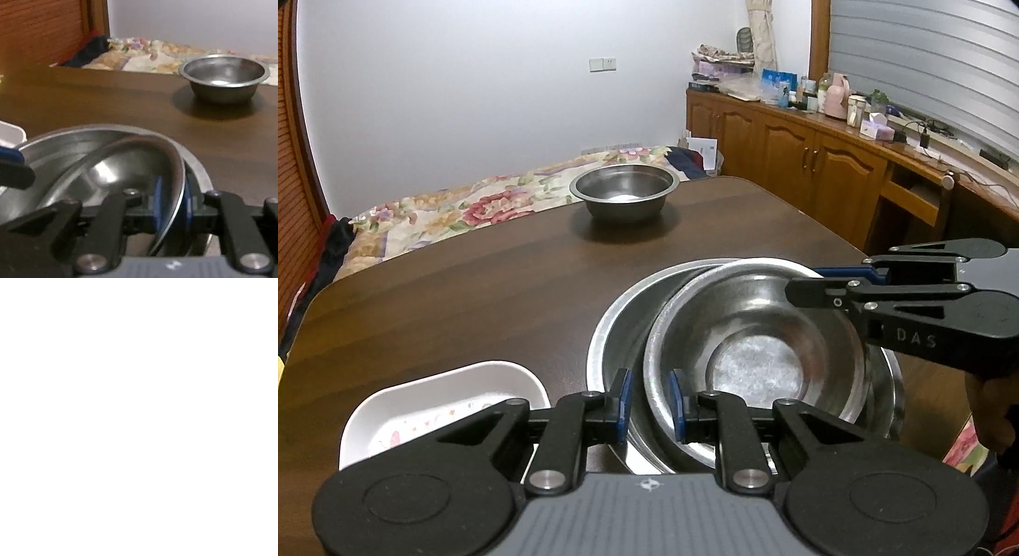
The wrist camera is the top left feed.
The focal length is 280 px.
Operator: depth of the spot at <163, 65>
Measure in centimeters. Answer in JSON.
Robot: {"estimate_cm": 129.0}
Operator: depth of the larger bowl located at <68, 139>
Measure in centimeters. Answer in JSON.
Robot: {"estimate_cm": 21.4}
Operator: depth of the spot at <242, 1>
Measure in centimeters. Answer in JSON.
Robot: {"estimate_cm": 179.1}
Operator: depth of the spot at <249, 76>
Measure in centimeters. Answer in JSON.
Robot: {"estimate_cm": 38.1}
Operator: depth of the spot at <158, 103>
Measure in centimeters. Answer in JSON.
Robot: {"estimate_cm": 38.7}
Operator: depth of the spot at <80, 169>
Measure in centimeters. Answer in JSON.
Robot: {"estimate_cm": 21.0}
